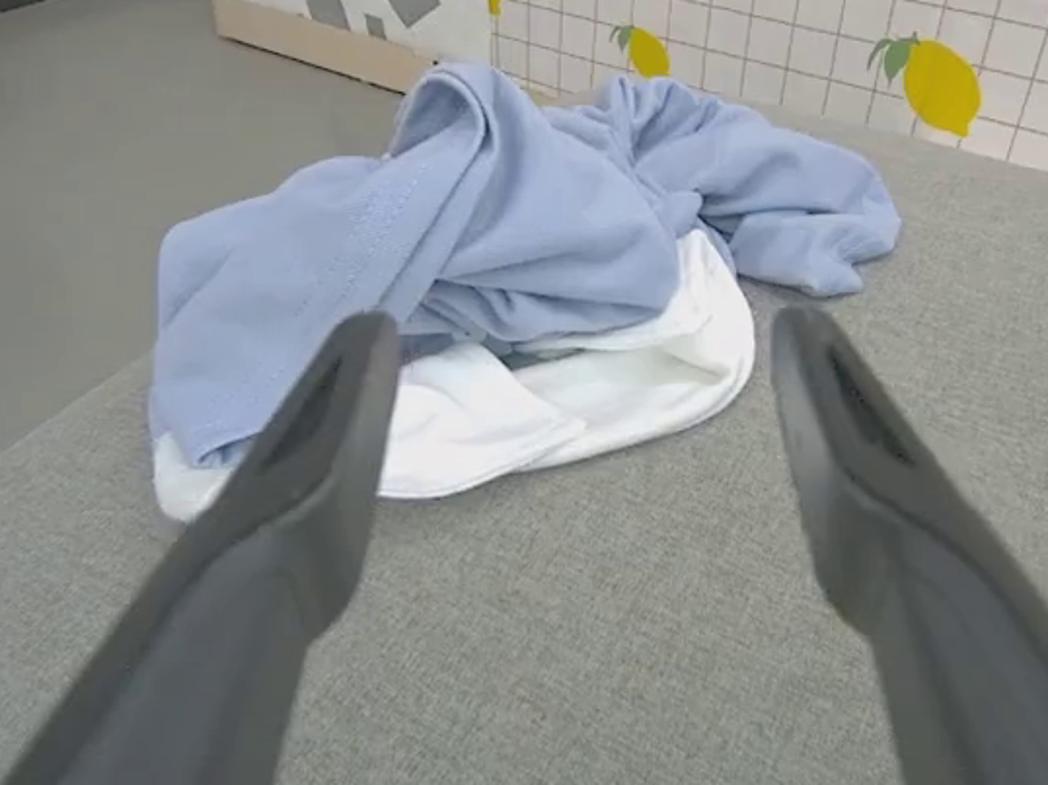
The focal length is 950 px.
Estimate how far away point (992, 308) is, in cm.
36.6
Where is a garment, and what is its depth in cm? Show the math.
Location: (495, 232)
Edges: (454, 66), (530, 342)
Apparent size = √((530 - 454)² + (342 - 66)²) = 286 px
Physical size ≈ 9.1 cm
Depth = focal length × physical size / apparent size = 950 × 9.1 / 286 = 30.2 cm
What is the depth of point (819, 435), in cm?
9.3
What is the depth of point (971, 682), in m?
0.068
